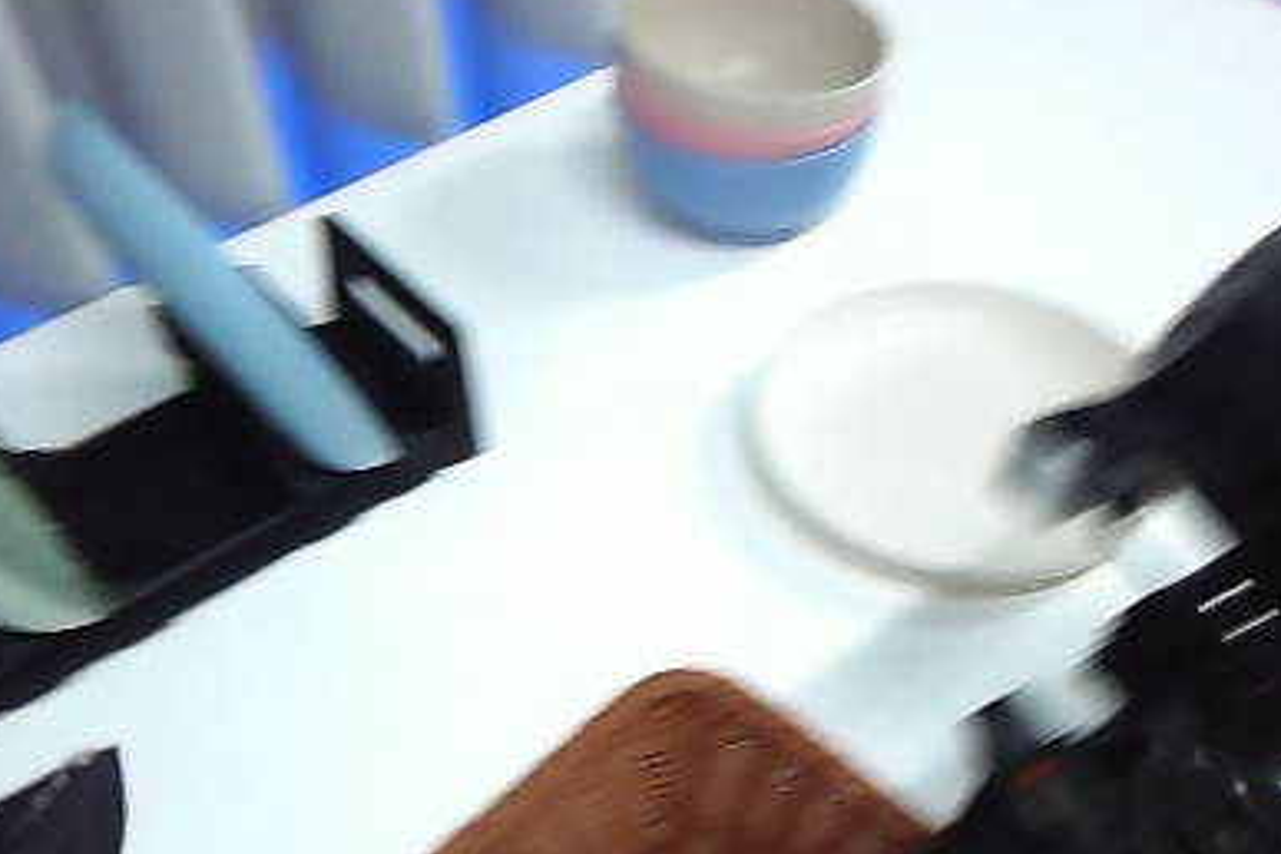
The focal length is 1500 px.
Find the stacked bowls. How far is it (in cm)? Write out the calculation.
Position in the image: (753, 97)
Opposite edges: (617, 99), (882, 99)
Span in the image = 882 - 617 = 265 px
Physical span ~ 14.0 cm
Distance = focal length * physical span / span in the image = 1500 * 14.0 / 265 = 79.2 cm
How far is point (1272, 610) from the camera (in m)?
0.383
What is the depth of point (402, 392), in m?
0.747
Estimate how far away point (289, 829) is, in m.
0.603
